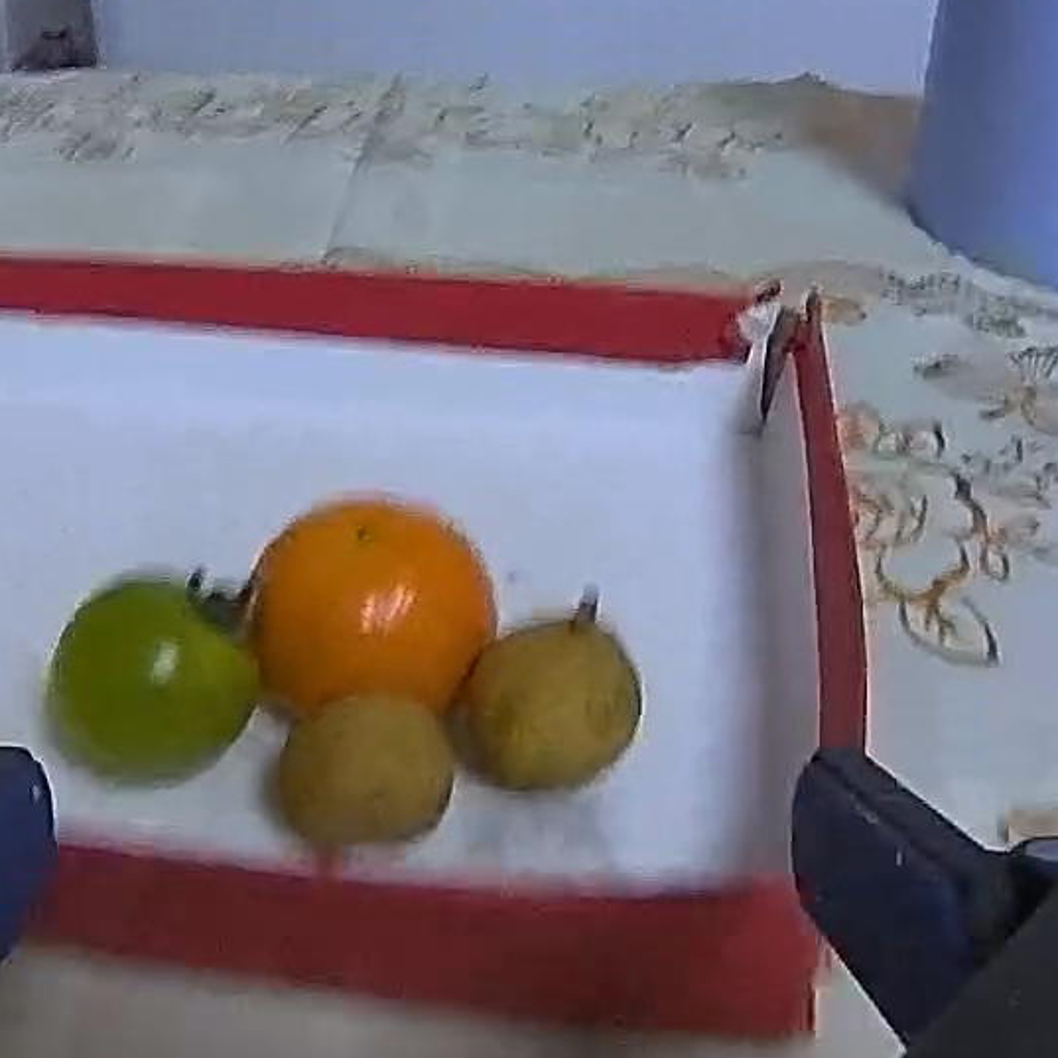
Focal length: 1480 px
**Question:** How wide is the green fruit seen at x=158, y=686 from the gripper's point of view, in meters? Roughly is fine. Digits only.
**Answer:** 0.03

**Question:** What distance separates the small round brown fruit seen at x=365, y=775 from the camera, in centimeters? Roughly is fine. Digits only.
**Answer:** 21

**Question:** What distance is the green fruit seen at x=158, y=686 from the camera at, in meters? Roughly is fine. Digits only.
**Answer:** 0.22

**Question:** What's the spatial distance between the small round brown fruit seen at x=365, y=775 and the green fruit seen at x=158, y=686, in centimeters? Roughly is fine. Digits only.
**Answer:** 4

